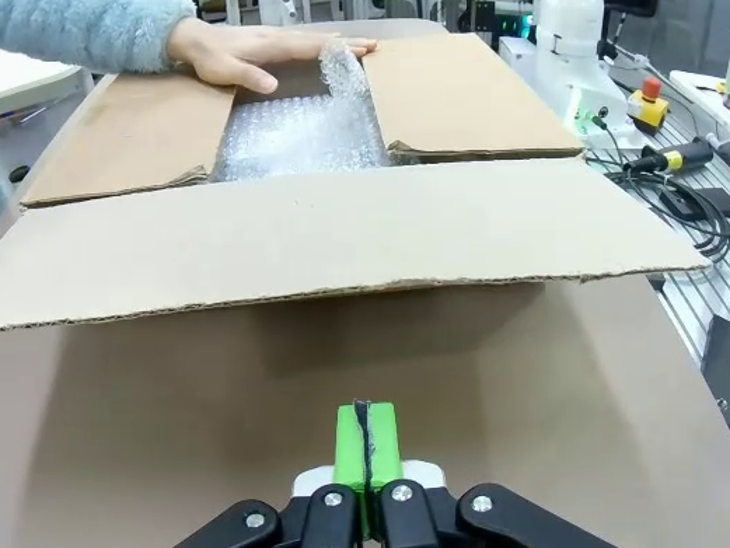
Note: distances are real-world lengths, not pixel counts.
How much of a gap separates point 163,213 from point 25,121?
403.3 centimetres

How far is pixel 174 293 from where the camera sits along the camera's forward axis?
0.549ft

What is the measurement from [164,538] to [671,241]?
28.0 cm

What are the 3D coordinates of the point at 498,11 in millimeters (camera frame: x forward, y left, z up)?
(2414, -729, 1402)

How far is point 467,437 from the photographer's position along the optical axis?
26.6cm

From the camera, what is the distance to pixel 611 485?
0.238 metres

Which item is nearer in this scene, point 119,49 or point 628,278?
point 628,278

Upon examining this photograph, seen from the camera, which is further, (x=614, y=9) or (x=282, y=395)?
(x=614, y=9)

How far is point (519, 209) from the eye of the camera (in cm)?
21.8

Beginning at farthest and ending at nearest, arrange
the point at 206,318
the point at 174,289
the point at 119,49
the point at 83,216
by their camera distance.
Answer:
the point at 119,49 > the point at 206,318 > the point at 83,216 > the point at 174,289

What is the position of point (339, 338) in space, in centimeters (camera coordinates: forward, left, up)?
(32.0, 1.6, -4.1)

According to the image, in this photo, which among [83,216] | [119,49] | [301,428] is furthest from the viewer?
[119,49]

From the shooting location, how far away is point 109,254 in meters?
0.198

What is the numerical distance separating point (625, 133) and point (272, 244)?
827 millimetres

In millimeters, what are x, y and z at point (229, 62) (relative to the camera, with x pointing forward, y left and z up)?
(384, 110, 176)

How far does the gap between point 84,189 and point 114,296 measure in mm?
132

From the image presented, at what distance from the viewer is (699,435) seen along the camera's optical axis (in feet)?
0.833

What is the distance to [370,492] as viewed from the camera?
4.42 inches

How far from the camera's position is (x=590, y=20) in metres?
0.686

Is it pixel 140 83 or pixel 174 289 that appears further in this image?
pixel 140 83

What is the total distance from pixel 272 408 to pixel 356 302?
0.097 metres

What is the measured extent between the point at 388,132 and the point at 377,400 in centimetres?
16.0

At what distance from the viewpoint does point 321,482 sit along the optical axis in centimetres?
11.5
